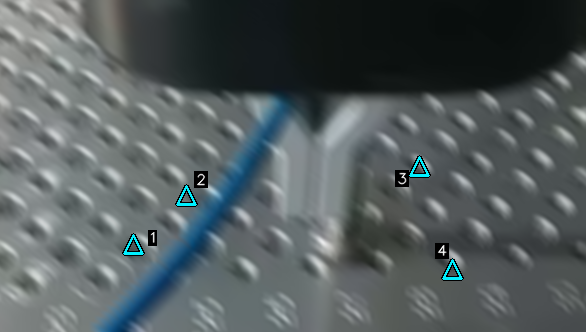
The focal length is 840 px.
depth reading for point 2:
26.0 centimeters
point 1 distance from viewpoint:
24.6 centimeters
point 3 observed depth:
27.8 centimeters
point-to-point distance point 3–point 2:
7.7 centimeters
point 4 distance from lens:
24.5 centimeters
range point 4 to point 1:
9.3 centimeters
